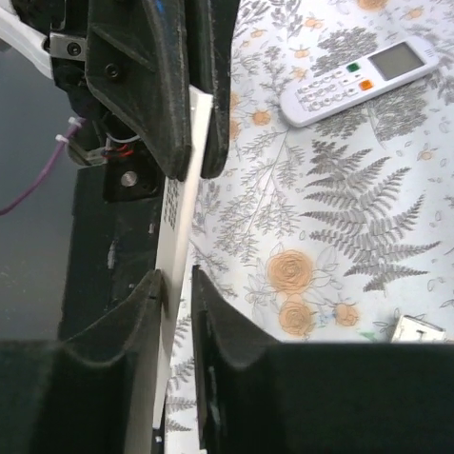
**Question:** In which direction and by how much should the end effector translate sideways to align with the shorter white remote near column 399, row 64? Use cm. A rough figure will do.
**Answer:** 21 centimetres right

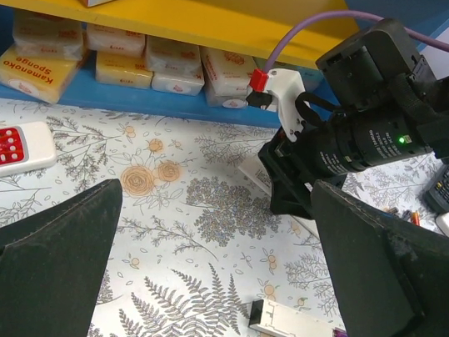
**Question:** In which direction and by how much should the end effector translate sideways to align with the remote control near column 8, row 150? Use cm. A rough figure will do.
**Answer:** 21 centimetres left

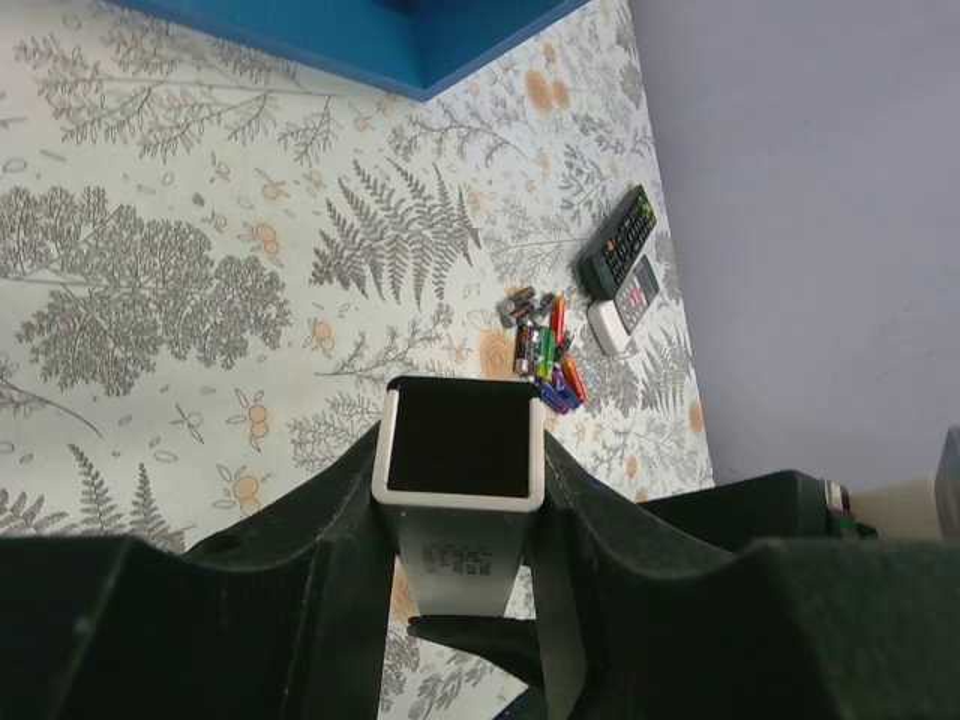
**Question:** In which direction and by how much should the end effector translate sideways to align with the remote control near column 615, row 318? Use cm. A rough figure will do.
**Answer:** 14 centimetres right

